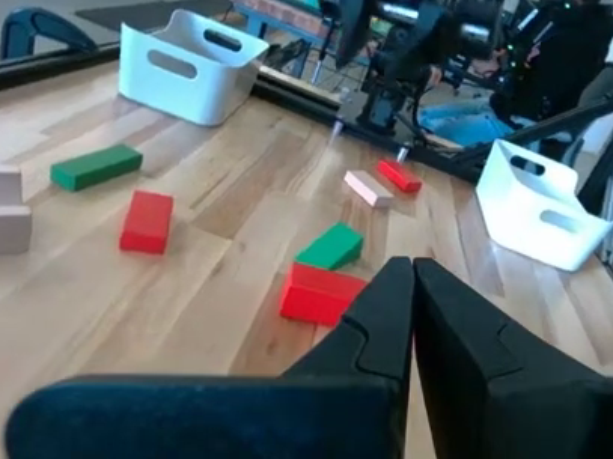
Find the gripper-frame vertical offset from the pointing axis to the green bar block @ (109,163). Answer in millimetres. down: 59
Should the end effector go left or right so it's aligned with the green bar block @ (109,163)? left
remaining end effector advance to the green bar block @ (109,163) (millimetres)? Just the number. 302
